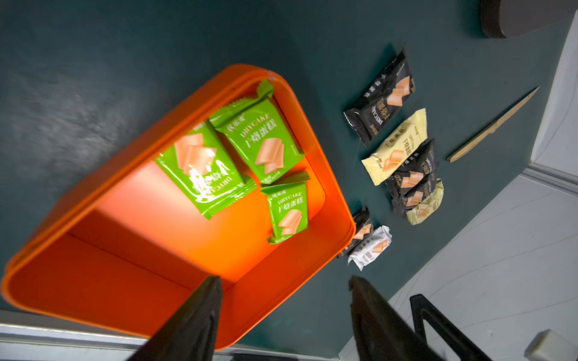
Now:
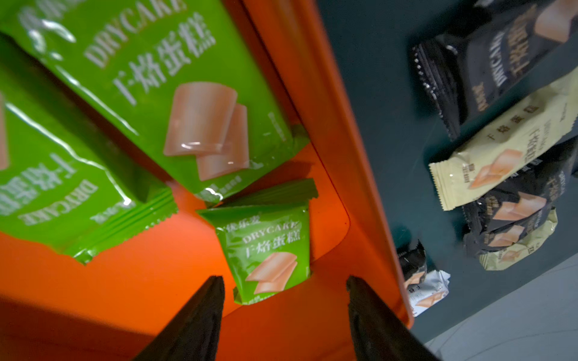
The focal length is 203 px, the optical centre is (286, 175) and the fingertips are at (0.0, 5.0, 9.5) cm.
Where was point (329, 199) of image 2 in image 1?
[314, 181]
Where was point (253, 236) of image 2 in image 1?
[282, 200]
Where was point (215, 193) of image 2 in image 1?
[270, 179]
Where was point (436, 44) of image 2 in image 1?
[351, 112]
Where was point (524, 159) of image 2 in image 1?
[406, 154]
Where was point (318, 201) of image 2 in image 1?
[310, 181]
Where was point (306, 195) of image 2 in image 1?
[305, 179]
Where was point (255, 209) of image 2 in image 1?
[284, 186]
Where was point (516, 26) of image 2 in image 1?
[379, 103]
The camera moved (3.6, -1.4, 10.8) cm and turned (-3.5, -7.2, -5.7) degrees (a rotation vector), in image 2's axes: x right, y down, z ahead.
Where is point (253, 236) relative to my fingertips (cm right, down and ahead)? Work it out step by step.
In image 1: (282, 200)
Lens distortion: small
Without the rotation = (282, 200) rotated by (3.5, 7.2, 5.7) degrees = (306, 188)
Disparity in x = 306 - 253 = 53 px
Pixels from centre = 306 - 286 = 20 px
Depth = (focal length * move right - pixels from centre * move ahead) / disparity = (203 * 3.6 - 20 * 10.8) / 53 = (730.8 - 216) / 53 = 514.8 / 53 = 9.7 cm
Right of the camera = (x - centre x) * depth / focal length = (253 - 286) * 9.7 / 203 = -1.6 cm
Down from the camera = (y - centre y) * depth / focal length = (236 - 175) * 9.7 / 203 = 2.9 cm
Offset = (right, down, depth) - fingertips = (-1.6, 2.9, 9.7) - (0.0, 5.0, 9.5) = (-1.6, -2.1, 0.2) cm
Between the fingers? no
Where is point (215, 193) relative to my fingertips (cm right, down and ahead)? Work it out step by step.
In image 1: (270, 179)
Lens distortion: small
Without the rotation = (270, 179) rotated by (3.5, 7.2, 5.7) degrees = (296, 166)
Disparity in x = 296 - 215 = 81 px
Pixels from centre = 296 - 286 = 10 px
Depth = (focal length * move right - pixels from centre * move ahead) / disparity = (203 * 3.6 - 10 * 10.8) / 81 = (730.8 - 108) / 81 = 622.8 / 81 = 7.7 cm
Right of the camera = (x - centre x) * depth / focal length = (215 - 286) * 7.7 / 203 = -2.7 cm
Down from the camera = (y - centre y) * depth / focal length = (193 - 175) * 7.7 / 203 = 0.7 cm
Offset = (right, down, depth) - fingertips = (-2.7, 0.7, 7.7) - (0.0, 5.0, 9.5) = (-2.7, -4.3, -1.8) cm
Between the fingers? no
